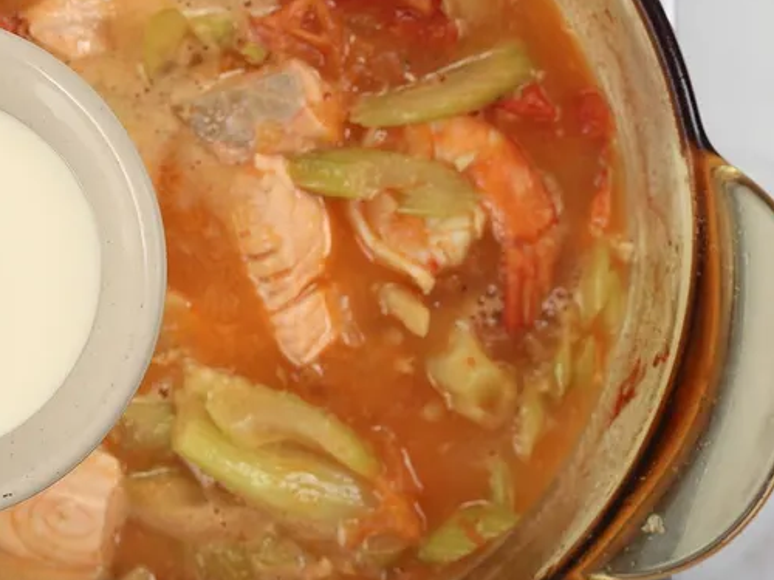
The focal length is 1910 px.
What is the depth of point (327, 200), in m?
0.45
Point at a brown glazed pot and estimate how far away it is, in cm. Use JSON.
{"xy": [680, 197], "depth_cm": 42.4}
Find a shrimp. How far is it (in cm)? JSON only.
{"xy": [503, 206], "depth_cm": 44.8}
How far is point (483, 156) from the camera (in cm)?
44.6
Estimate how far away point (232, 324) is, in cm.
45.2
